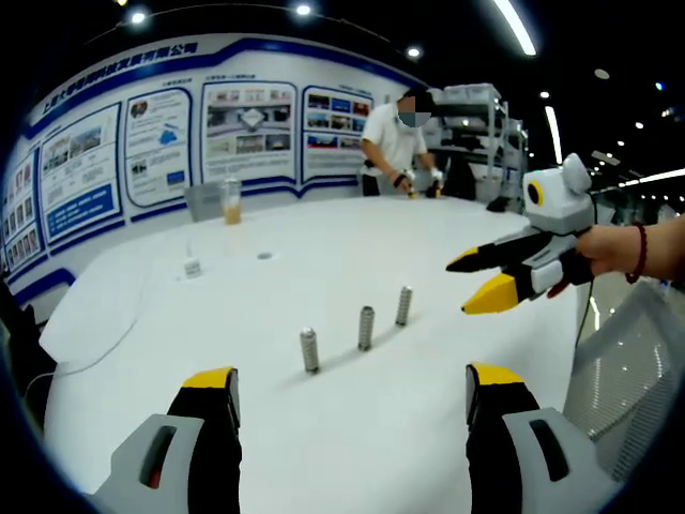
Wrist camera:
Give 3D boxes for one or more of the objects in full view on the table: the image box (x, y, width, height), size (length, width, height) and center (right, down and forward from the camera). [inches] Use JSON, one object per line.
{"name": "silver metal spring", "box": [300, 328, 19, 46], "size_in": [0.5, 0.3, 2.2], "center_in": [-1.3, 3.8, 8.2]}
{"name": "silver metal spring", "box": [357, 306, 18, 45], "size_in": [0.6, 0.2, 2.2], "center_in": [1.0, 3.3, 9.5]}

